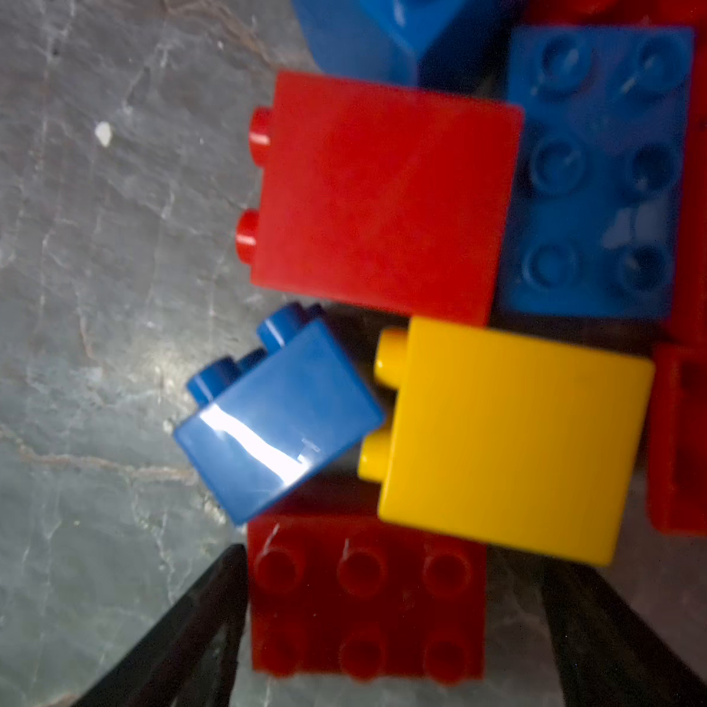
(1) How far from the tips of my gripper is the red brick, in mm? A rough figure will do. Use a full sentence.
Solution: The distance from the fingertips to the red brick is 17 mm.
